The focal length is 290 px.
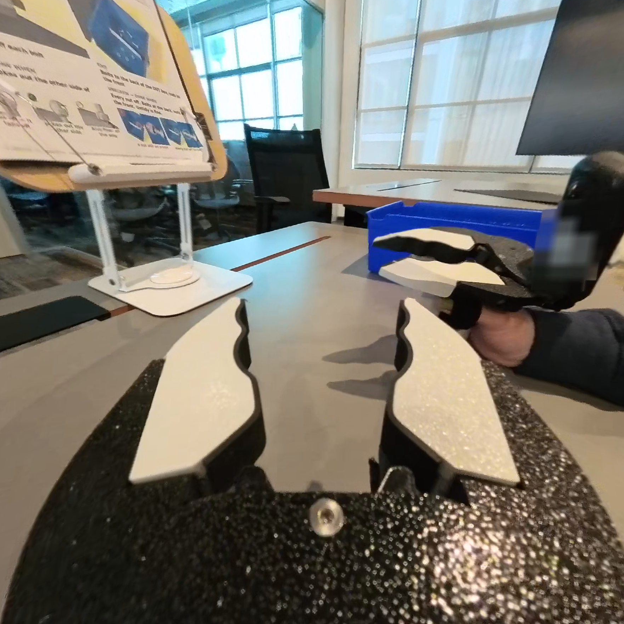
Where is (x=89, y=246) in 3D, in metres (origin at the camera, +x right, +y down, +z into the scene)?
(-2.311, -0.667, 3.099)

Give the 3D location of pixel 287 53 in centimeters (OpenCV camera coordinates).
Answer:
(-33.2, -361.1, 413.8)

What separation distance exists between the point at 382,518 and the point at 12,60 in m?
0.456

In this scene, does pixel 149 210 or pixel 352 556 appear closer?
pixel 352 556

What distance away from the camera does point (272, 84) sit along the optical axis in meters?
4.457

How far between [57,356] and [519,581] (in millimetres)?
391

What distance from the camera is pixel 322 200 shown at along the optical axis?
3.015 ft

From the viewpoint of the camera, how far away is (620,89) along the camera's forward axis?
5.823 feet

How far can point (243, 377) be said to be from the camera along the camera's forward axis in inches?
3.27

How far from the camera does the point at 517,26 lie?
9.412ft

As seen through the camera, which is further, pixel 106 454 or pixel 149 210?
pixel 149 210

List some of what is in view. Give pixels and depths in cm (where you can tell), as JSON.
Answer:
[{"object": "blue bin", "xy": [454, 217]}, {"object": "dark monitor", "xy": [590, 70], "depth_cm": 181.7}, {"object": "grey table", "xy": [314, 402], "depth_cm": 24.0}, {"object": "black chair", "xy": [284, 173], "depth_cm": 153.2}, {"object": "black strip", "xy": [38, 321], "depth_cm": 36.7}, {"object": "white stand", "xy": [174, 288], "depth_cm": 44.9}]

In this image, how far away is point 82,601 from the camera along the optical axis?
1.67 inches

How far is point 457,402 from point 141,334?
35.5 centimetres

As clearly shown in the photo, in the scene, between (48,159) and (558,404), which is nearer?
(558,404)

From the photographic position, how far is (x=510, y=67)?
299.7cm

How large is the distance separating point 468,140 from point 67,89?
4.184 metres

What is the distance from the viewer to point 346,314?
380 millimetres
